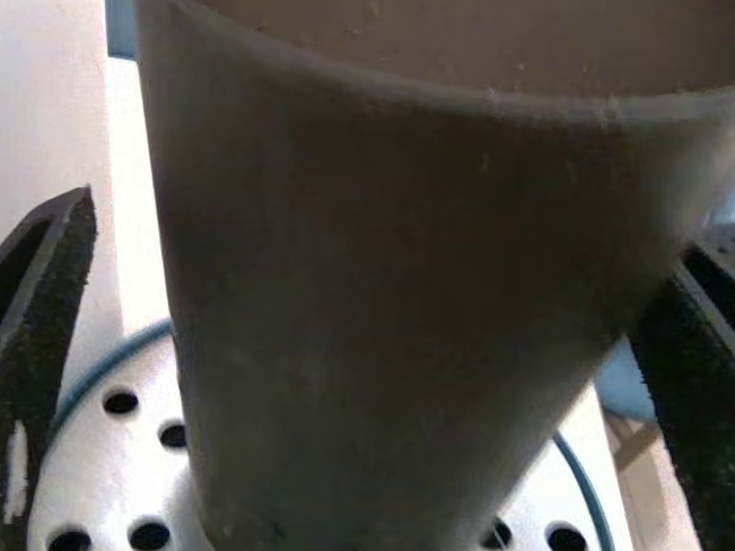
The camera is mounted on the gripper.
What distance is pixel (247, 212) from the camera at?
I'd estimate 0.081 m.
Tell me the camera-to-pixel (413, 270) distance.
The depth is 0.078 m.
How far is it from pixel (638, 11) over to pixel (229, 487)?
About 0.102 m, straight-line.
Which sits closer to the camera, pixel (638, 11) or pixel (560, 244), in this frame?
Pixel (560, 244).
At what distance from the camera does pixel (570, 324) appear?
Roughly 0.090 m.
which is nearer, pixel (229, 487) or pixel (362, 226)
Pixel (362, 226), by the look of it.
